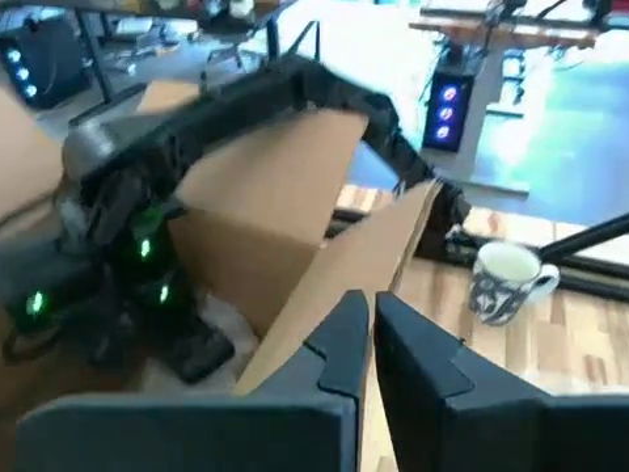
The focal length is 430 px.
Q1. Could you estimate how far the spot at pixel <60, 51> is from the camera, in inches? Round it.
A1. 129

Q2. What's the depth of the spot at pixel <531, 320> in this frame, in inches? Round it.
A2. 25

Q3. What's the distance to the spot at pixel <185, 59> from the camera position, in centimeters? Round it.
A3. 349

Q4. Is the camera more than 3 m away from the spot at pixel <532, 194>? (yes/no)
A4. no

